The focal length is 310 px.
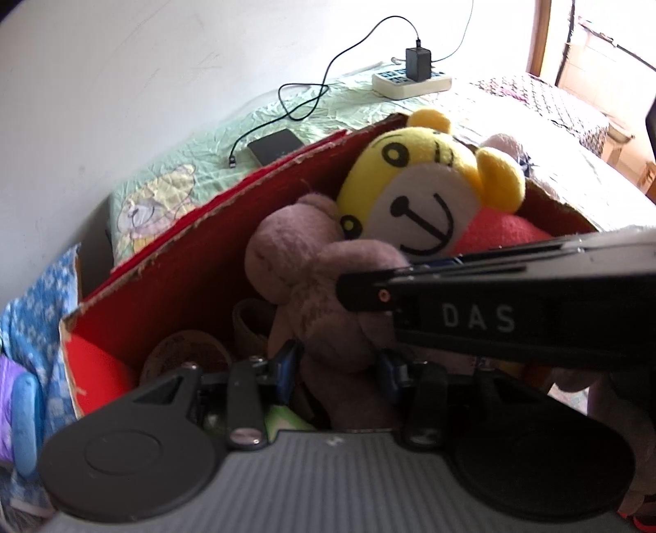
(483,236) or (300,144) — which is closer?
(483,236)

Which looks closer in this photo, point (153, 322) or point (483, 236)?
point (483, 236)

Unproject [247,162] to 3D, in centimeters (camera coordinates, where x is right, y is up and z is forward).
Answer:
(-13.5, 16.4, 42.2)

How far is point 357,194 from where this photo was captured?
7.32 inches

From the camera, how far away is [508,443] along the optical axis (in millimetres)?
52

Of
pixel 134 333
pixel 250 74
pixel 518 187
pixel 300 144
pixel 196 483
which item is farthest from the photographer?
pixel 250 74

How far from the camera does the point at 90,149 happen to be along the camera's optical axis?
0.37 m

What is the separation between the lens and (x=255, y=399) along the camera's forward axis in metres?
0.08

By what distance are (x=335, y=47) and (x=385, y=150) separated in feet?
1.84

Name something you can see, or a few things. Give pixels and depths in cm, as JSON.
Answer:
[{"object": "mauve plush bear", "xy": [304, 271], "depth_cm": 16.4}, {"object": "power strip", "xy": [412, 82], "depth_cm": 49.8}, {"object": "red cardboard box", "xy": [197, 263], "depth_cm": 18.4}, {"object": "big yellow-headed plush", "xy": [427, 193], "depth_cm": 16.4}]

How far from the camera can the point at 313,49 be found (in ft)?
1.71

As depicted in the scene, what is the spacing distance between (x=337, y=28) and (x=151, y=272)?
64.4cm

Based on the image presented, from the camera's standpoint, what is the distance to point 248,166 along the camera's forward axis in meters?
0.41

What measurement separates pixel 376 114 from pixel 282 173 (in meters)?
0.38

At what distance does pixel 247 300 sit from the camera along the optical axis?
0.773 ft

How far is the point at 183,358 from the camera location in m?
0.20

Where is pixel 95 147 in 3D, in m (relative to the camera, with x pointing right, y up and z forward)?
(-0.429, 0.221, 0.378)

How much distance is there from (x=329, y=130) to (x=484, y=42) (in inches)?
33.78
